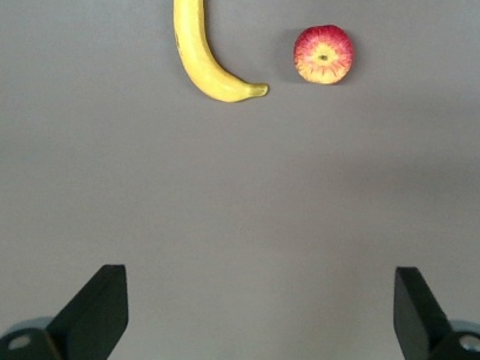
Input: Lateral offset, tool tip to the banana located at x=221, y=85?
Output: left 0.078 m
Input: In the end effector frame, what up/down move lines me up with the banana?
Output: up 0.068 m
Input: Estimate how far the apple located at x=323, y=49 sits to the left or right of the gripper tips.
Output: right 0.051 m
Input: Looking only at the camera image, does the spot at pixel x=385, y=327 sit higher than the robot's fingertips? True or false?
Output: false
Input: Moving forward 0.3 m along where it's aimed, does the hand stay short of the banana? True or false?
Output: true
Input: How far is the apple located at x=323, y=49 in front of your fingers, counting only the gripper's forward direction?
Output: approximately 0.394 m
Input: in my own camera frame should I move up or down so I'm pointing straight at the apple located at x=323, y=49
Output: up
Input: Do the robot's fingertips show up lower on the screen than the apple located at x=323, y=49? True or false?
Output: true
